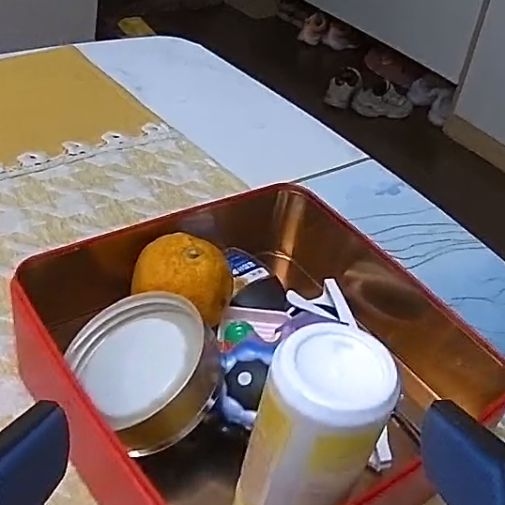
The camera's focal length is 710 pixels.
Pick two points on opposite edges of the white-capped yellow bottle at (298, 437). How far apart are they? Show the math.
Actual size ≈ 4.3 cm
Edges: (253, 425), (370, 458)
Apparent size = √((370 - 253)² + (458 - 425)²) = 122 px
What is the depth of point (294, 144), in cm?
58.2
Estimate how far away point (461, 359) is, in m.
0.35
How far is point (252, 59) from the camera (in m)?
2.48
